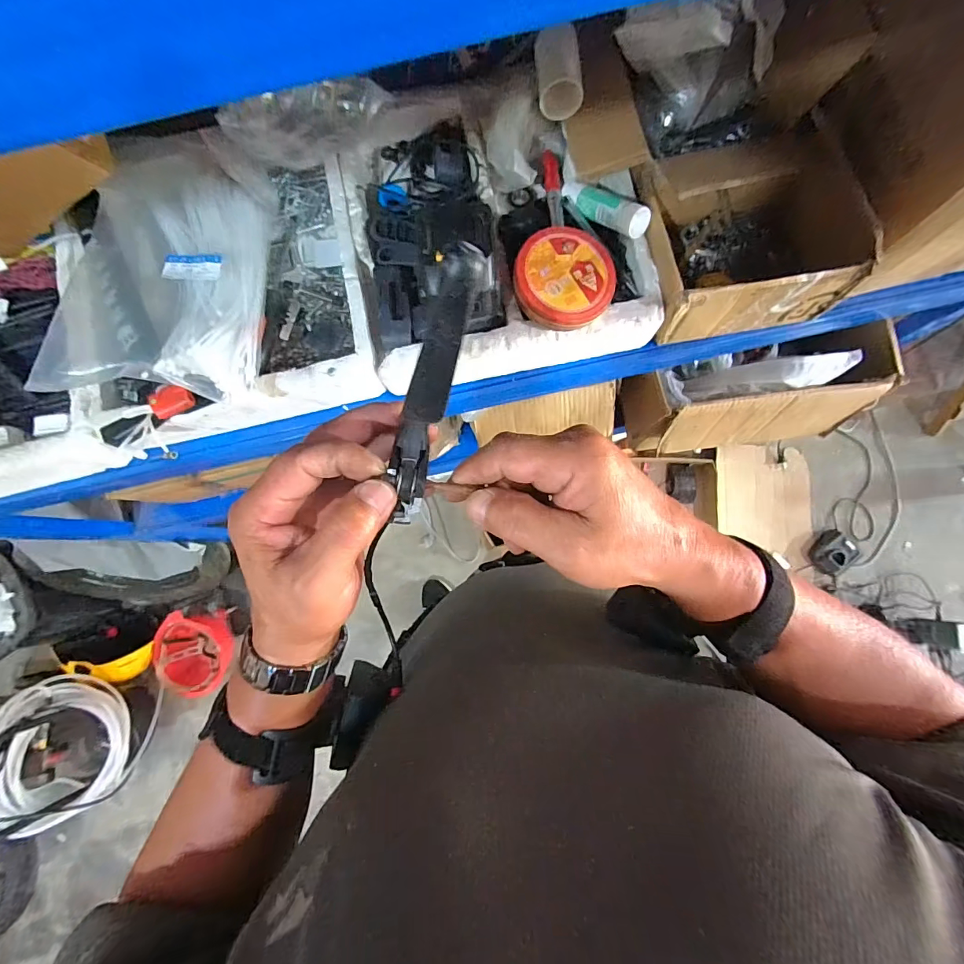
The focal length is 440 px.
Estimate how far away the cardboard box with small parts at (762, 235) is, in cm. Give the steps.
Opposite edges: (652, 262), (872, 207)
Actual size: about 24.5 cm
Apparent size = sqrt((872 - 652)^2 + (262 - 207)^2) = 227 px
Distance = focal length * actual size / apparent size = 440 * 24.5 / 227 = 47.5 cm
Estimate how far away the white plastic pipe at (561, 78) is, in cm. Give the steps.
Opposite edges: (553, 26), (563, 121)
Actual size: about 10.0 cm
Apparent size = sqrt((563 - 553)^2 + (121 - 26)^2) = 96 px
Distance = focal length * actual size / apparent size = 440 * 10.0 / 96 = 45.8 cm
